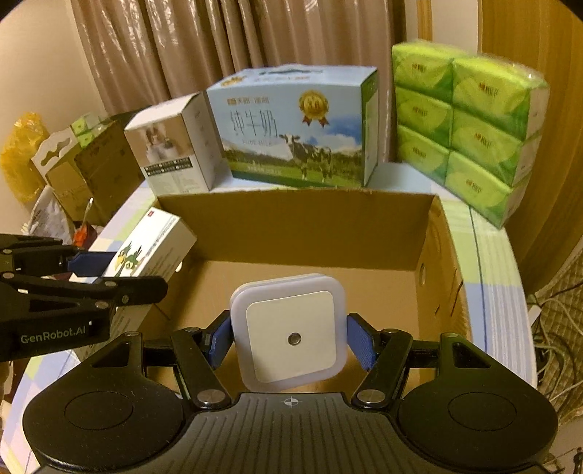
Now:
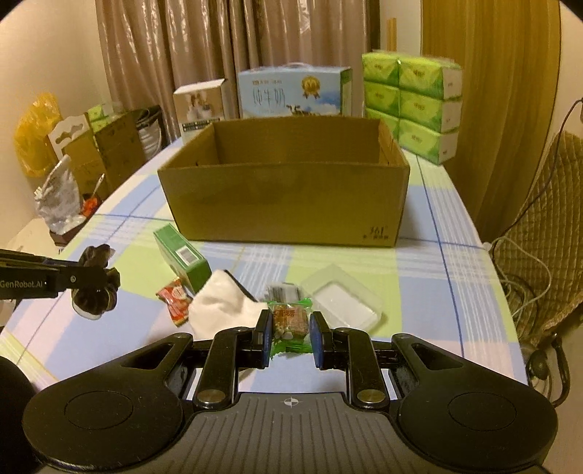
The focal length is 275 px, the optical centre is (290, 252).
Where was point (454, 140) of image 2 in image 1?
[523, 190]
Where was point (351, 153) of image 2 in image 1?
[378, 243]
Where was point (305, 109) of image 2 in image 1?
[308, 141]
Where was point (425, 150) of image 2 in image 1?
[483, 205]
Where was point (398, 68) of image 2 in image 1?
[452, 74]
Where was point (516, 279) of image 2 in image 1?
[557, 339]
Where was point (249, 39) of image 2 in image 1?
[246, 23]
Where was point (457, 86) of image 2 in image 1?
[541, 115]
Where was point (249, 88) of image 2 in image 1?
[224, 110]
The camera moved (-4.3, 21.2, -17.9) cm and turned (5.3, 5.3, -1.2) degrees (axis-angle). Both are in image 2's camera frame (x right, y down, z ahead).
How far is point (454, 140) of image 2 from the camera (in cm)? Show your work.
In image 1: (523, 190)
Lens distortion: too large to triangulate
Depth by eye ≈ 55.2 cm
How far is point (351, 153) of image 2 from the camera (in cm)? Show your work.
In image 1: (378, 243)
Lens distortion: too large to triangulate
Depth by eye ≈ 49.8 cm
